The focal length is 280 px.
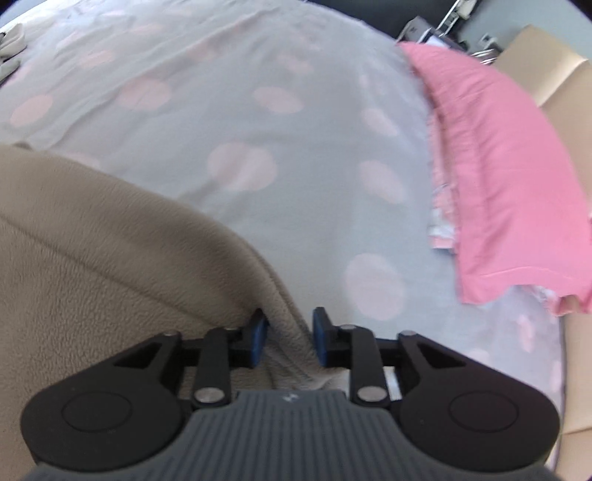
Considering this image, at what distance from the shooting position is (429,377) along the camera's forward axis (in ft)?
0.20

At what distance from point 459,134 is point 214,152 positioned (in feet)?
1.39

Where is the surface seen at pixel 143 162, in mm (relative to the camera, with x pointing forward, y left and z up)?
(238, 151, 87)

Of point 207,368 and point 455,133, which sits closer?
point 207,368

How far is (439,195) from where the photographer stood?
14.68 inches

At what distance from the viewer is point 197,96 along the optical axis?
1.000 ft

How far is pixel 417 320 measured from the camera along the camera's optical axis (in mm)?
265

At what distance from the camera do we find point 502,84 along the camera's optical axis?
1.316ft

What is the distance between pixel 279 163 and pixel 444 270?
240 mm

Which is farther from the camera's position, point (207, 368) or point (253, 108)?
point (253, 108)

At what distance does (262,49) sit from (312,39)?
0.20 metres

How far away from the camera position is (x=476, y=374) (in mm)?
57

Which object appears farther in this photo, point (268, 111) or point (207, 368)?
point (268, 111)

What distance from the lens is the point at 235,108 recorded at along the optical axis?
31.4 centimetres

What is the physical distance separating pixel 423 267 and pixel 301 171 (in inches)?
7.12

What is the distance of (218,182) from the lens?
0.842ft

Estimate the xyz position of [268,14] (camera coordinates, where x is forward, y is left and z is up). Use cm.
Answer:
(55.1, 7.0, 64.2)

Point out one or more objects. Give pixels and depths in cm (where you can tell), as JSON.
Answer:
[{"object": "pink pillow", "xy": [510, 166], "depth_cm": 32.6}, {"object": "beige headboard", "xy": [547, 62]}]
